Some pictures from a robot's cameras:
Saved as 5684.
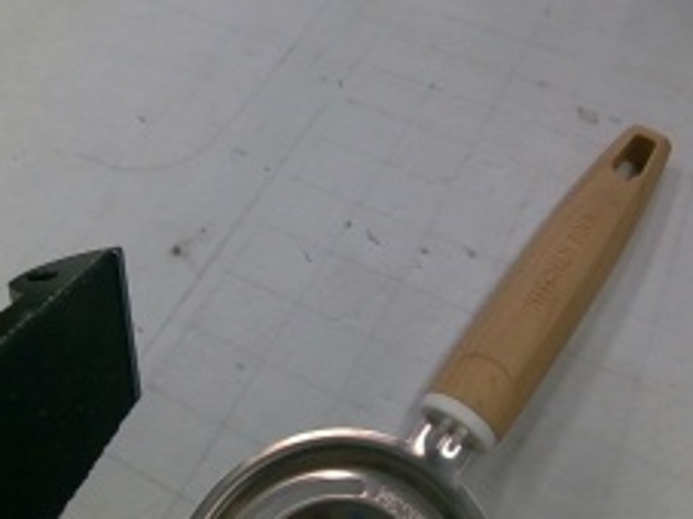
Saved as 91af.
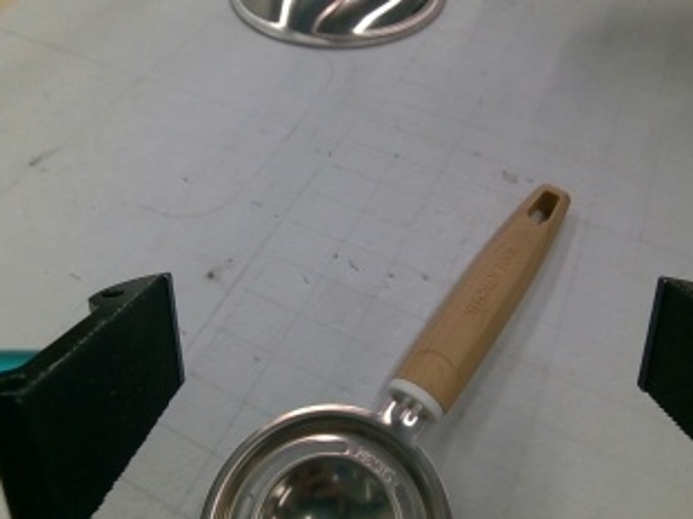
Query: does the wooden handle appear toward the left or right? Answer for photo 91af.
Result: right
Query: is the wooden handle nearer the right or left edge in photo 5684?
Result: right
